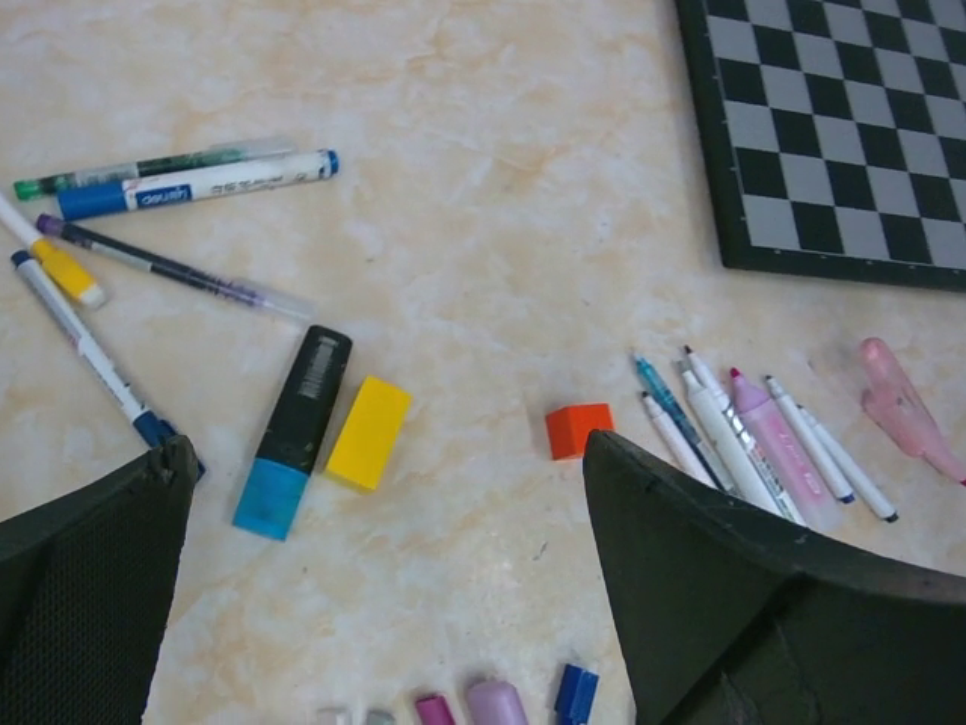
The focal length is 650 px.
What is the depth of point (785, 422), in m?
0.389
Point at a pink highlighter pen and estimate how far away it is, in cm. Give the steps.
Position in the image: (753, 407)
Edges: (732, 371), (831, 528)
Size in the image = √((831 − 732)² + (528 − 371)²) = 186 px
True size ≈ 10.2 cm
Distance = focal length × true size / size in the image = 650 × 10.2 / 186 = 35.6 cm
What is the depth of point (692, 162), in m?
0.436
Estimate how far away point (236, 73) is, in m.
0.375
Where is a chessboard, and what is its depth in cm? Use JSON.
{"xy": [861, 91], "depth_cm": 46.5}
